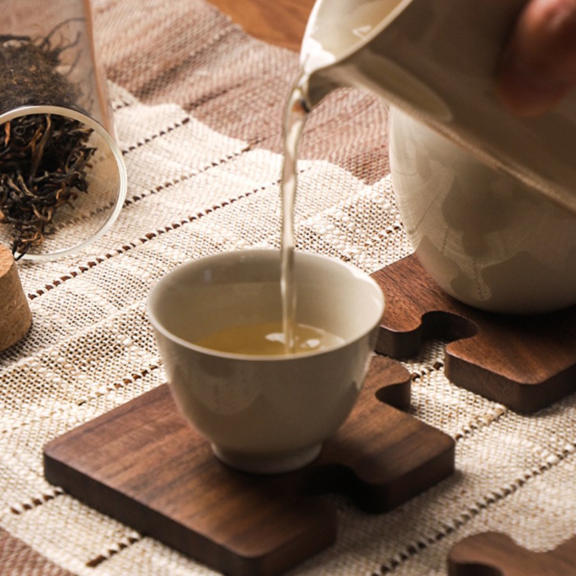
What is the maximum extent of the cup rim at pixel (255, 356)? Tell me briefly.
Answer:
About 3 inches.
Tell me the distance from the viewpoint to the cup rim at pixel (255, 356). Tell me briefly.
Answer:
Roughly 19 inches from the viewpoint.
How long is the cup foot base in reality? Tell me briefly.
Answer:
Approximately 1 inch.
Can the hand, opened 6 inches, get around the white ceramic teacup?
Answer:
yes
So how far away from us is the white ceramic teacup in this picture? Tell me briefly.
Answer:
Depth: 18 inches.
